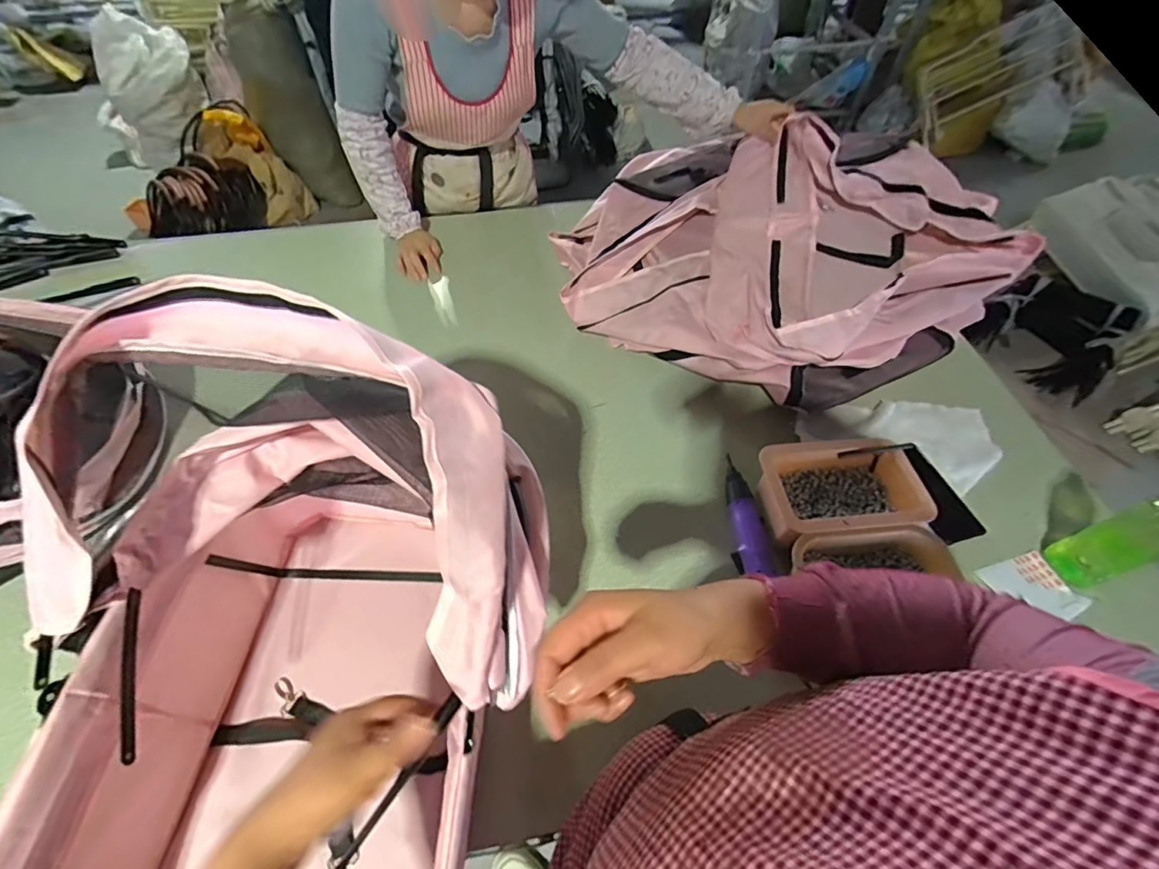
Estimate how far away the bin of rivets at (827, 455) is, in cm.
70.9
